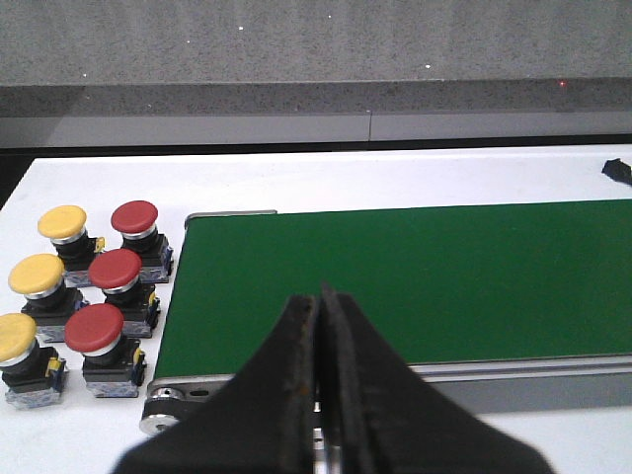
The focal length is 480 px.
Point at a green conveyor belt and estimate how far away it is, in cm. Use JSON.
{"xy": [508, 280], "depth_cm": 36.0}
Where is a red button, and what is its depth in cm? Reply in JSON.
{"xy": [95, 326], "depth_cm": 33.1}
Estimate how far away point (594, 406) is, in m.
0.359
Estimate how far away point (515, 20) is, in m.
0.656
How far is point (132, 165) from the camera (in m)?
0.585
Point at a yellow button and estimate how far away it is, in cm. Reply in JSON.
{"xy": [62, 222], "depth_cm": 41.1}
